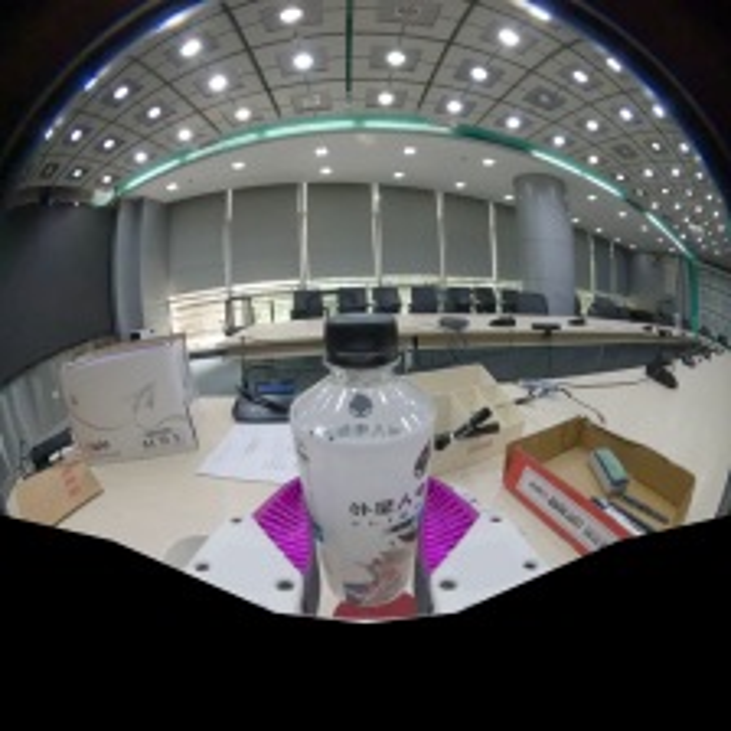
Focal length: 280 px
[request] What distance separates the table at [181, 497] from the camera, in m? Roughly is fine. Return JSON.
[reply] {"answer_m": 0.3}
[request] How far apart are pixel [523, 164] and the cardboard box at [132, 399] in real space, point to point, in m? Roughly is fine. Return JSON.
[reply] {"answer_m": 4.9}
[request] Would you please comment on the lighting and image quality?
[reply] The room is brightly lit by many ceiling lights, but the image is somewhat soft and has strong fisheye distortion.
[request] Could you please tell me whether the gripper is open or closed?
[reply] The gripper's jaws appear to be closed around a bottle, rather than fully shut.
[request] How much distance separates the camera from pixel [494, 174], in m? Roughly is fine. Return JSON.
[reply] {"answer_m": 3.6}
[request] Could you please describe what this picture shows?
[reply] A wide fisheye view of a conference room shows a bottle with a black cap close to the camera between white and magenta gripper parts, with boxes and papers on a pale table and rows of dark chairs beyond.
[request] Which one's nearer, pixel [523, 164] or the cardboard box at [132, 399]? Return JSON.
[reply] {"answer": "cardboard box at [132, 399]"}
